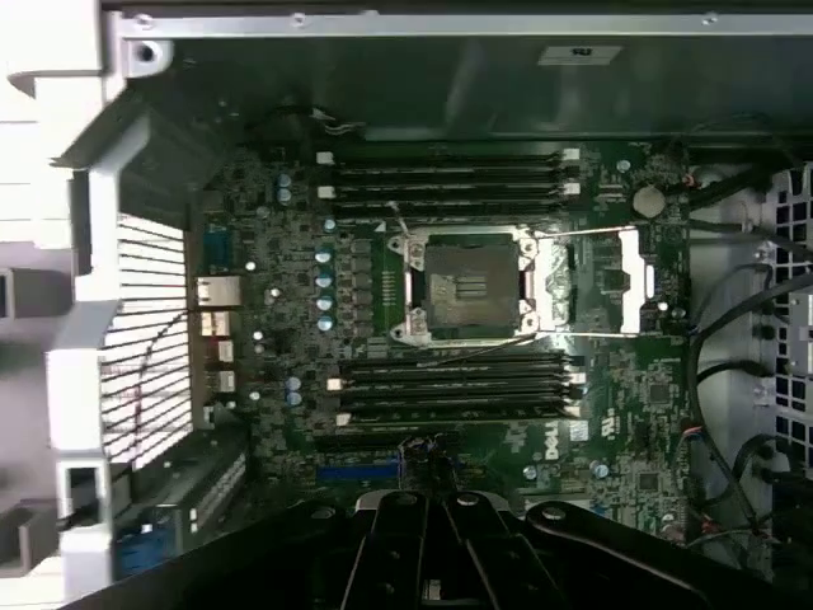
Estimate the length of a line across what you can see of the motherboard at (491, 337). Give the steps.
Actual span ≈ 29.9 cm
Edges: (202, 333), (686, 340)
Span in pixels = sqrt((686 - 202)^2 + (340 - 333)^2) = 484 px
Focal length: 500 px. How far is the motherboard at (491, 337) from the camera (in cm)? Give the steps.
Depth = focal length * actual span / span in pixels = 500 * 29.9 / 484 = 30.9 cm
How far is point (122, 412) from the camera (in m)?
0.19
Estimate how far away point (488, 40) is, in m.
0.17
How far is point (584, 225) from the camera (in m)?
0.32
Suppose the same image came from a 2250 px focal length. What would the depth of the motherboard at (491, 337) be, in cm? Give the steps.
Depth = focal length * actual span / span in pixels = 2250 * 29.9 / 484 = 139.0 cm
